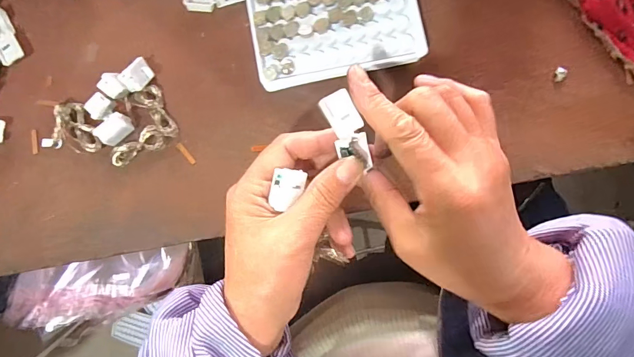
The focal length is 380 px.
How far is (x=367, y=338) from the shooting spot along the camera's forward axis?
36.5 cm

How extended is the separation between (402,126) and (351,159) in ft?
0.13

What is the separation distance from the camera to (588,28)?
33.3 cm

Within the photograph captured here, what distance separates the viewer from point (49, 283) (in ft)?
2.27

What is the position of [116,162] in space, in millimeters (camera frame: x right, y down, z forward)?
(-171, -14, 309)

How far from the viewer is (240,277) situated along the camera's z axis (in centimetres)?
23.2

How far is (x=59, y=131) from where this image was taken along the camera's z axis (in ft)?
0.98

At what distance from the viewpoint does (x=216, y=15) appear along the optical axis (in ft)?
1.08

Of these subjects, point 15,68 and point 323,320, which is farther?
point 323,320

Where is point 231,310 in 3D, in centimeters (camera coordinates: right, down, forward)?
(-5.4, 8.1, 23.5)

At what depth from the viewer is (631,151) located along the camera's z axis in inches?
13.04

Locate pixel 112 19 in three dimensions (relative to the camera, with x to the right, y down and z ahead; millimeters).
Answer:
(-190, -147, 332)

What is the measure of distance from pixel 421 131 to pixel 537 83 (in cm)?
17.9

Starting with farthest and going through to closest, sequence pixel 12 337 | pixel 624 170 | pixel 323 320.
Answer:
pixel 12 337 > pixel 624 170 > pixel 323 320

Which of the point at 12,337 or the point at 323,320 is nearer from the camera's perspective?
the point at 323,320

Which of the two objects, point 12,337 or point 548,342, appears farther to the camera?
point 12,337

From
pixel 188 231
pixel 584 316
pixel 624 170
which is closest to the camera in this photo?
pixel 584 316

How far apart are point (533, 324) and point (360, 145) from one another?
5.77 inches

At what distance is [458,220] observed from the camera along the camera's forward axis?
21.2cm

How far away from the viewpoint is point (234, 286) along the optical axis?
235 mm

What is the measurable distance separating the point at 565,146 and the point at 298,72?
0.745ft

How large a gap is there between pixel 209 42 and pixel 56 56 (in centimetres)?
14.1
